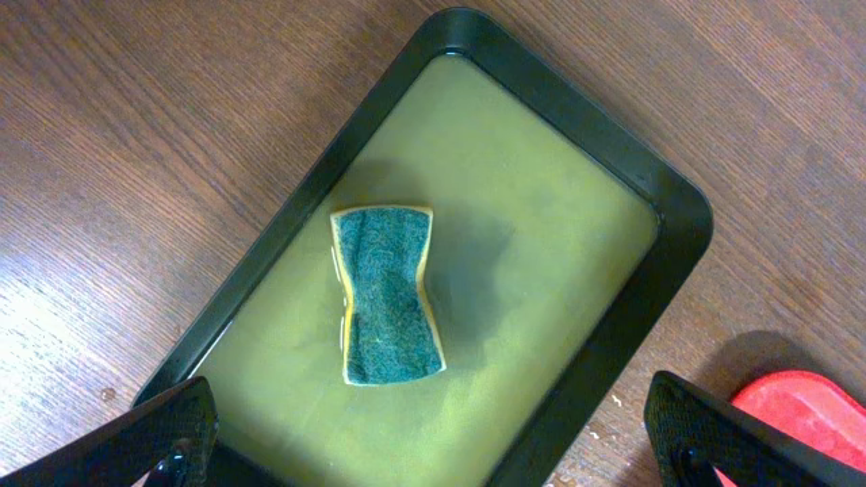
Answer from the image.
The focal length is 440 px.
What's the fingertip-to-target distance if the target is the sponge seen at (393, 346), in cm? Write numbers in words.

Thirteen centimetres

